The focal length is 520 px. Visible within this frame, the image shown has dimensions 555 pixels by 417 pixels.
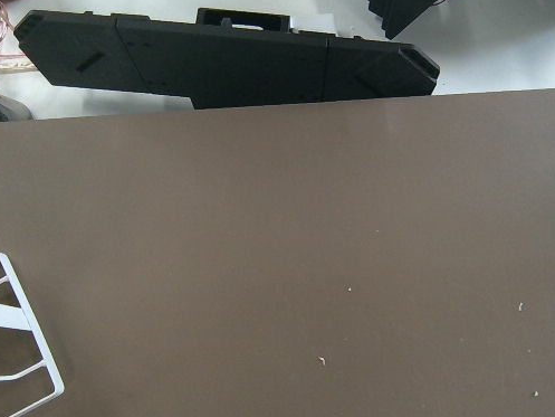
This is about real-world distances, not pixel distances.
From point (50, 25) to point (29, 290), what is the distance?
0.23 meters

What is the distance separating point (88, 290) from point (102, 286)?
11 mm

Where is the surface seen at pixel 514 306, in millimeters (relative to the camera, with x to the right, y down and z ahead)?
(204, 85, 434)

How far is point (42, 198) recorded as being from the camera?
47.3cm

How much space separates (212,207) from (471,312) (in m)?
0.24

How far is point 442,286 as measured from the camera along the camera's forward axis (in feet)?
1.45

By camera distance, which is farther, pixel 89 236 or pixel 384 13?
pixel 384 13

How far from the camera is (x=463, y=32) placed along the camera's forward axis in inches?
24.98

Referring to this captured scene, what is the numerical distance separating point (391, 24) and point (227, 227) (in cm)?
32.4

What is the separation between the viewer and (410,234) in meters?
0.46

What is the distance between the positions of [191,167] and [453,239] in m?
0.24

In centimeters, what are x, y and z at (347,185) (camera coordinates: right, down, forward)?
(6.4, -2.1, 46.9)

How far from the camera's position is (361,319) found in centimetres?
43.5

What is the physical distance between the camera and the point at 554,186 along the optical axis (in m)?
0.46

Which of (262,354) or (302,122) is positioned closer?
(262,354)

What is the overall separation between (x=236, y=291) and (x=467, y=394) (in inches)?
8.27

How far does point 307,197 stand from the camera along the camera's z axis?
467 mm

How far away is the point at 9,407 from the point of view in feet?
1.39

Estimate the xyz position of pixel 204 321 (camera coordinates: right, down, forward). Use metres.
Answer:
(-0.061, 0.095, 0.438)

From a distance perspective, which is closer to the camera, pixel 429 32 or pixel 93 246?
pixel 93 246

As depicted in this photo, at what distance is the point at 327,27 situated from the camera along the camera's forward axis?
623 mm

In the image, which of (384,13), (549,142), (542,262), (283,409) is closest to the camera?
(283,409)

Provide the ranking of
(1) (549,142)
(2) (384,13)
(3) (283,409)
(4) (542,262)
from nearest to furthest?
(3) (283,409) < (4) (542,262) < (1) (549,142) < (2) (384,13)
